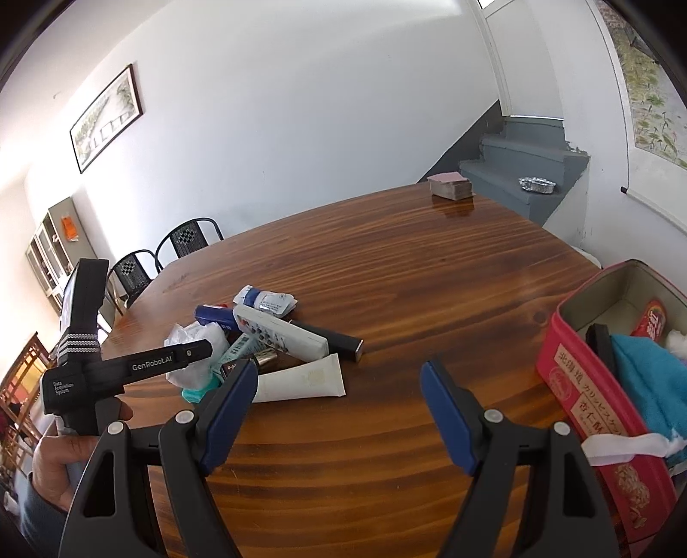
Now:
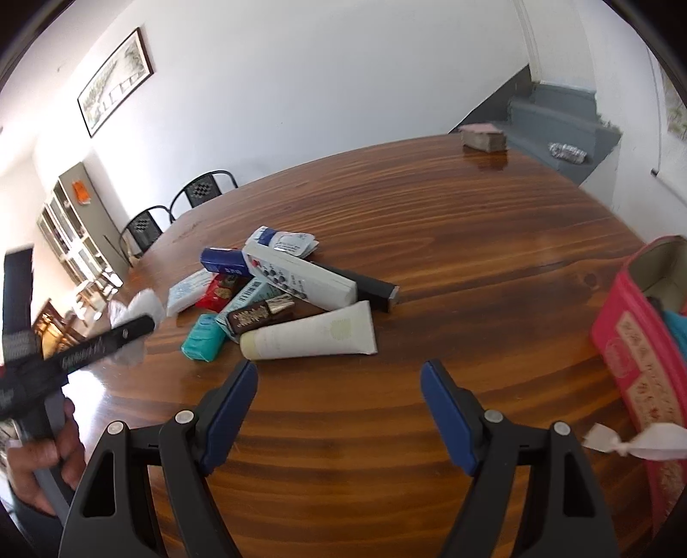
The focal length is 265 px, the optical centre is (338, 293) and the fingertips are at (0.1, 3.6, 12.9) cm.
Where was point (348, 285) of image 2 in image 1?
[320, 342]
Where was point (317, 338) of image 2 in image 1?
[297, 385]
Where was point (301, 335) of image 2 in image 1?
[284, 382]
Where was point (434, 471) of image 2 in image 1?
[396, 485]
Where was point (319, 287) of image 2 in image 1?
[297, 343]
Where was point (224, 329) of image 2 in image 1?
[220, 377]
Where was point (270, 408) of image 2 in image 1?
[260, 441]
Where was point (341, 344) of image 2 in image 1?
[317, 389]
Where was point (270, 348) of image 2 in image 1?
[259, 393]
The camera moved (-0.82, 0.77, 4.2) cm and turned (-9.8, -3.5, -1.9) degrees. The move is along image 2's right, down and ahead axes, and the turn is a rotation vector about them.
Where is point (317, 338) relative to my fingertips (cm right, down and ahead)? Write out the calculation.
Match in image 1: (297, 385)
Lens distortion: small
With the camera's turn undone = (297, 385) rotated by (9.8, 3.5, 1.9) degrees = (313, 335)
Shift in x = 313 - 317 = -4 px, too small to triangulate
Estimated depth ~ 18.1 cm
Right of the camera = (x - centre x) * depth / focal length = (317 - 338) * 18.1 / 265 = -1.4 cm
Down from the camera = (y - centre y) * depth / focal length = (338 - 293) * 18.1 / 265 = 3.1 cm
Offset = (right, down, depth) - fingertips = (-1.4, 3.1, 18.1) - (0.1, 3.6, 12.9) = (-1.5, -0.5, 5.2) cm
Would the fingertips close on that exact spot? no
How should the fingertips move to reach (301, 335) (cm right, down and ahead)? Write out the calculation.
Match in image 1: (284, 382)
Lens distortion: small
With the camera's turn undone = (284, 382) rotated by (9.8, 3.5, 1.9) degrees = (300, 332)
Shift in y = 332 - 335 = -3 px, too small to triangulate
Estimated depth ~ 18.4 cm
Right of the camera = (x - centre x) * depth / focal length = (301 - 338) * 18.4 / 265 = -2.6 cm
Down from the camera = (y - centre y) * depth / focal length = (335 - 293) * 18.4 / 265 = 2.9 cm
Offset = (right, down, depth) - fingertips = (-2.6, 2.9, 18.4) - (0.1, 3.6, 12.9) = (-2.7, -0.7, 5.5) cm
Would the fingertips close on that exact spot? no
